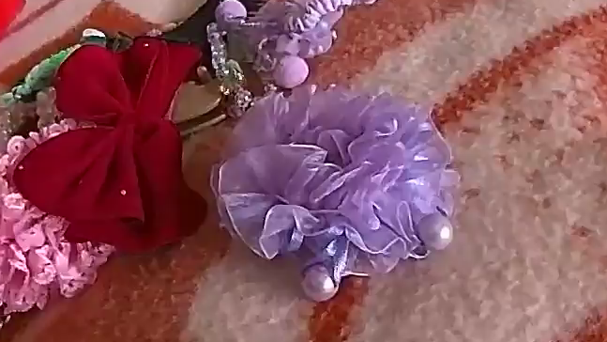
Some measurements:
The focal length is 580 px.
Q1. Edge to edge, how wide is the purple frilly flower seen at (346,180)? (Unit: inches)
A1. Roughly 3.0 inches.

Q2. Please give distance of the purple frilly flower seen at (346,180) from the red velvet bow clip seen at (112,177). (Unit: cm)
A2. Just about 10.3 centimetres.

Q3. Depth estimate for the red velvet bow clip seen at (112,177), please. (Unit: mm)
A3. Around 230 millimetres.

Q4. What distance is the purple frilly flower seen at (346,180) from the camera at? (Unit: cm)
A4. Approximately 17.8 centimetres.

